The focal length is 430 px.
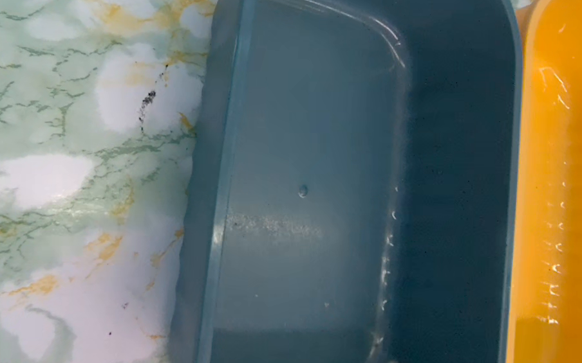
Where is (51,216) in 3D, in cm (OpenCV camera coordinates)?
(-11.0, 1.5, 18.1)

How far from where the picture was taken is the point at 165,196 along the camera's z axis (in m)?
0.213

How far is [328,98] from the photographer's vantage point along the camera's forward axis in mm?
263

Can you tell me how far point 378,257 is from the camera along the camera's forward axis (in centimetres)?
28.8

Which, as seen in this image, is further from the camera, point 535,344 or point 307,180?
point 535,344

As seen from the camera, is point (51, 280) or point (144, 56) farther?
point (144, 56)

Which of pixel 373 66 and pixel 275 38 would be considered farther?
pixel 373 66

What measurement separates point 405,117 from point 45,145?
0.704 feet

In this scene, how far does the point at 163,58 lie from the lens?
0.689 ft

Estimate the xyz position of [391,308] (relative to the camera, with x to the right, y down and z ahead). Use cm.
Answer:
(5.6, 7.0, 28.9)

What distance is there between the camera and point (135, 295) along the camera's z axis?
0.206m

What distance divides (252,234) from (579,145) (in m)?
0.281

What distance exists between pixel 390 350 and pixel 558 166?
203 millimetres

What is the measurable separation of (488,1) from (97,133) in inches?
8.29

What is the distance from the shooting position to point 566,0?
11.35 inches

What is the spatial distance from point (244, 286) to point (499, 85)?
0.167 metres

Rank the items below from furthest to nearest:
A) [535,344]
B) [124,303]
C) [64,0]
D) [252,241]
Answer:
[535,344], [252,241], [124,303], [64,0]

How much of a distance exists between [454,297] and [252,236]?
11.1 cm

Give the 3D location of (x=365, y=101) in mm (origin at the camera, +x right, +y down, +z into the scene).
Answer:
(42, -47, 279)

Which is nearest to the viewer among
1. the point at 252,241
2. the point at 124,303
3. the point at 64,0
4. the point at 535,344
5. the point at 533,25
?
the point at 64,0

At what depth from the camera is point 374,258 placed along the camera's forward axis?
286 mm

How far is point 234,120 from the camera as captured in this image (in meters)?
0.161

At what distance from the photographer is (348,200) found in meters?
0.274
